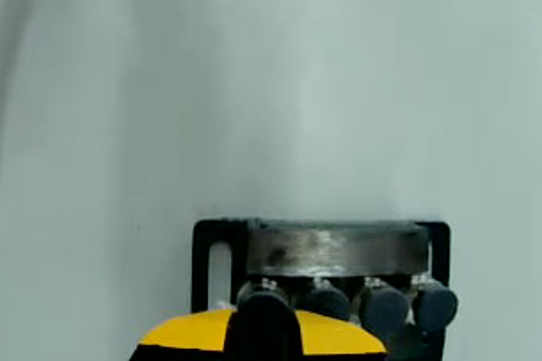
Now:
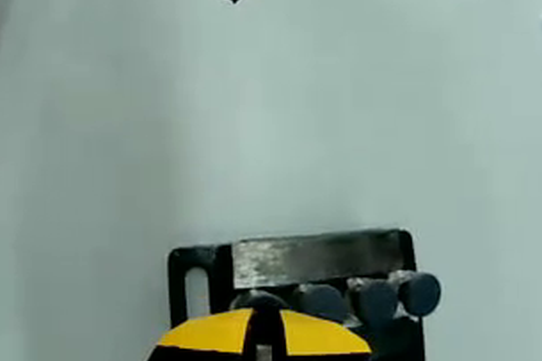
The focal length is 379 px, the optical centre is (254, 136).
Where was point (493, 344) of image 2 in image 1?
[514, 352]
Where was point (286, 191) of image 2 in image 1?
[322, 170]
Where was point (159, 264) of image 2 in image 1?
[185, 234]
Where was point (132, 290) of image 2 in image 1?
[158, 258]
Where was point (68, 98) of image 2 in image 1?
[107, 64]
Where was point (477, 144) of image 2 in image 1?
[534, 135]
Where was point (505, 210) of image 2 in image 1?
out of view
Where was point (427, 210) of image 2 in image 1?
[470, 204]
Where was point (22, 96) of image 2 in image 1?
[62, 62]
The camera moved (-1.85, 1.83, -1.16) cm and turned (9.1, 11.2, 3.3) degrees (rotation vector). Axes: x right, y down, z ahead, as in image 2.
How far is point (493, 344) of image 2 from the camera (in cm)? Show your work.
Match in image 1: (514, 352)
Lens distortion: too large to triangulate
Depth by eye ~ 18.6 cm
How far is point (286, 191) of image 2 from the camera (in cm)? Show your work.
Match in image 1: (322, 170)
Lens distortion: small
Without the rotation = (322, 170) rotated by (-9.1, -11.2, -3.3) degrees = (251, 229)
Parallax in y = 229 - 191 = 38 px
Pixels from centre = 229 - 136 = 93 px
Depth = (focal length * move down - pixels from centre * move ahead) / parallax = (379 * 1.83 - 93 * (-1.16)) / 38 = (693.57 - (-107.88)) / 38 = 801.45 / 38 = 21.1 cm
